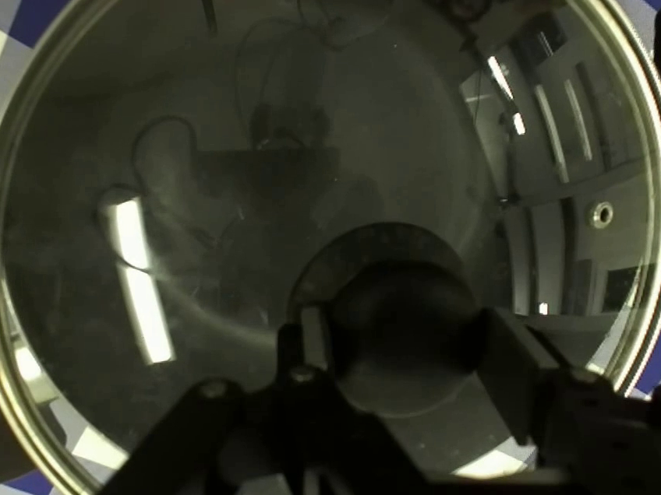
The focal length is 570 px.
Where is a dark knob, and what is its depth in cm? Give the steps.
Pixel: (402, 348)
Edge pixels: (402, 260), (402, 416)
Apparent size = 416 - 260 = 156 px
Real size ≈ 4.5 cm
Distance from the camera = focal length · real size / apparent size = 570 · 4.5 / 156 = 16.4 cm
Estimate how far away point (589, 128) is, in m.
0.196
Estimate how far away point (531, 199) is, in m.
0.207
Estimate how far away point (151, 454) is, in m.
0.099
